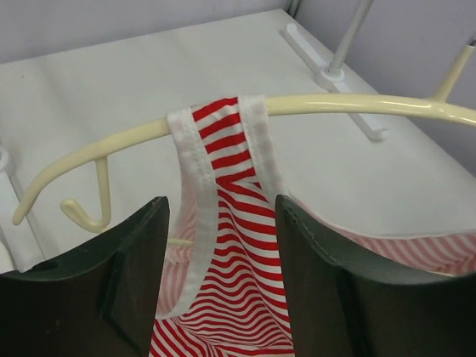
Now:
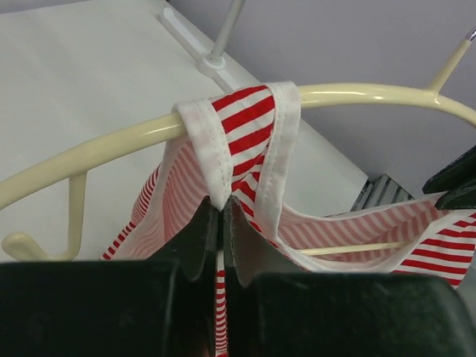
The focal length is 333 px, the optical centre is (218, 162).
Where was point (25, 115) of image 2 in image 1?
[154, 114]
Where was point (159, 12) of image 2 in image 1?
[283, 27]
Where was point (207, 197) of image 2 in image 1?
moved
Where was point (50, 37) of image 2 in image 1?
[183, 52]
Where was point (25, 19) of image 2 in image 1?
[167, 38]
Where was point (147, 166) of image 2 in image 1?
hidden
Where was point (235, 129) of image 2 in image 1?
moved
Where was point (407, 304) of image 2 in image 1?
on the gripper
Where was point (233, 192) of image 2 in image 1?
moved
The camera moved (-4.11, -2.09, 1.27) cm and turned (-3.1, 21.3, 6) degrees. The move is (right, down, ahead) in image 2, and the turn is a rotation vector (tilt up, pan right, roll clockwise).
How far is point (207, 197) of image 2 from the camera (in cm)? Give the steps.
In image 1: it moved, so can't triangulate
Depth ≈ 14.2 cm
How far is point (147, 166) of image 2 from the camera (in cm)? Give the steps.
In image 1: hidden, so can't triangulate
Depth ≈ 52.1 cm
